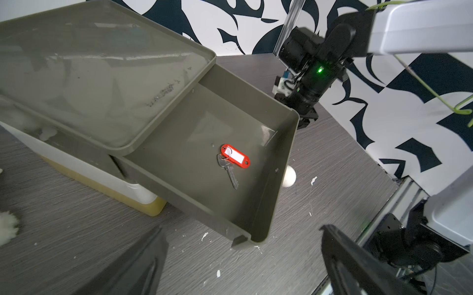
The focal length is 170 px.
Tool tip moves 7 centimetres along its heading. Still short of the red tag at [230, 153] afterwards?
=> Yes.
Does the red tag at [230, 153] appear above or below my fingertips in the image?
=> Above.
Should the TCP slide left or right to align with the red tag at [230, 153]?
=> Left.
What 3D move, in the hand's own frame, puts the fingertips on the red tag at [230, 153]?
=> 1.5 centimetres left, 3.5 centimetres down, 14.7 centimetres forward.
